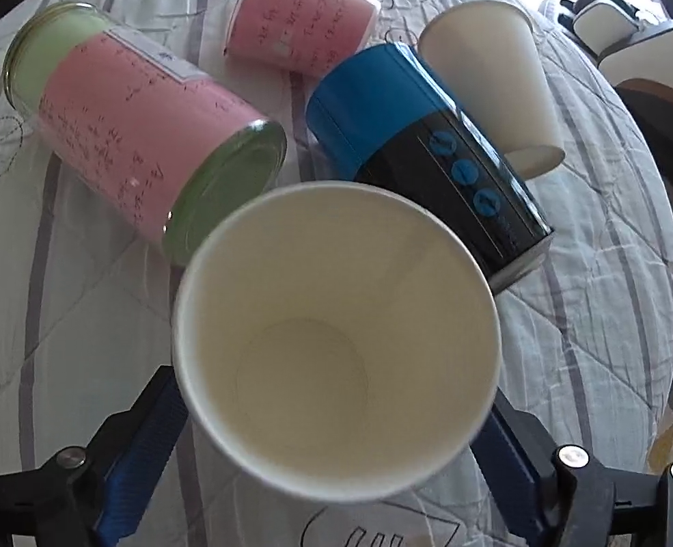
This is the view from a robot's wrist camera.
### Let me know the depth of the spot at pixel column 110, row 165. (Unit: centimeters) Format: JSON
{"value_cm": 12.7}

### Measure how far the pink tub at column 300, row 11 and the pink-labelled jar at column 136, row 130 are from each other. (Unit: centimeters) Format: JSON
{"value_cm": 10.8}

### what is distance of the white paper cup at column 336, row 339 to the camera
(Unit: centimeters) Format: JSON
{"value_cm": 12.4}

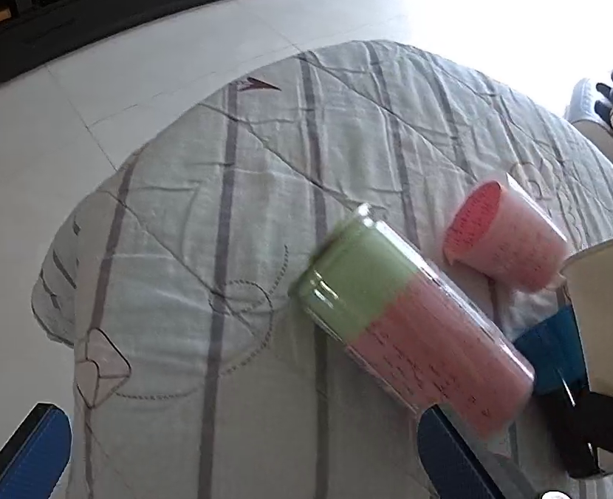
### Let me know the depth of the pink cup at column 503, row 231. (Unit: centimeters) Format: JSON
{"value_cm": 26.4}

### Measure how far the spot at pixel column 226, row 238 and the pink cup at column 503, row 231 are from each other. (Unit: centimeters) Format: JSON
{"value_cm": 17.2}

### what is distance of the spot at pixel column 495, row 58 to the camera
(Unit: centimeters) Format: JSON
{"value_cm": 181.0}

